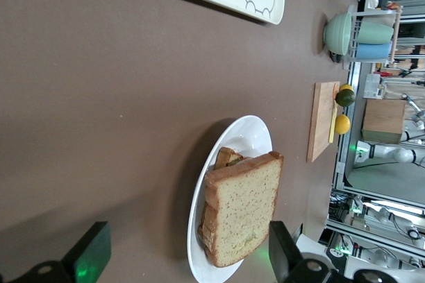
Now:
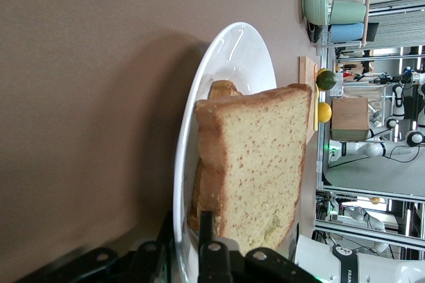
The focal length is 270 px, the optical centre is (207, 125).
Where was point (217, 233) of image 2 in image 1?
[212, 241]
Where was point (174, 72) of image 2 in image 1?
[195, 150]
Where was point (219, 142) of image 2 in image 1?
[215, 197]
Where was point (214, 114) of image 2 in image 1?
[213, 185]
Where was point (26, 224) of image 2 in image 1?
[128, 236]
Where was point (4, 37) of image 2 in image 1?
[125, 168]
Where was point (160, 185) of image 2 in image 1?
[183, 212]
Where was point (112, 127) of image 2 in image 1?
[161, 190]
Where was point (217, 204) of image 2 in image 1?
[212, 227]
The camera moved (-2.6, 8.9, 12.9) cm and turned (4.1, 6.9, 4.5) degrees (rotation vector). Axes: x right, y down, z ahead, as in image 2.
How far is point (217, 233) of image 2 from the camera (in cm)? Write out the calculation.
In image 1: (212, 241)
Lens distortion: small
Without the rotation = (212, 241) rotated by (-4.1, -6.9, -4.5) degrees = (189, 266)
Shift in y = 266 - 233 = 33 px
Pixels from centre = 266 - 125 = 141 px
Depth = (focal length * move down - pixels from centre * move ahead) / shift = (270 * 8.9 - 141 * 12.9) / 33 = (2403 - 1818.9) / 33 = 584.1 / 33 = 17.7 cm
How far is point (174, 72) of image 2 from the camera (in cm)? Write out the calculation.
In image 1: (195, 150)
Lens distortion: small
Without the rotation = (195, 150) rotated by (-4.1, -6.9, -4.5) degrees = (165, 172)
Shift in y = 172 - 72 = 100 px
Pixels from centre = 172 - 125 = 47 px
Depth = (focal length * move down - pixels from centre * move ahead) / shift = (270 * 8.9 - 47 * 12.9) / 100 = (2403 - 606.3) / 100 = 1796.7 / 100 = 18.0 cm
